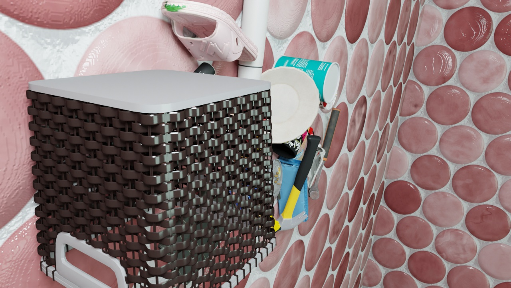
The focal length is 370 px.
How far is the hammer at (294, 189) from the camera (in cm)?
102.7
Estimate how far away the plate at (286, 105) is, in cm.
86.0
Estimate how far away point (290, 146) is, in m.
0.97
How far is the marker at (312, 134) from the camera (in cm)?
124.7
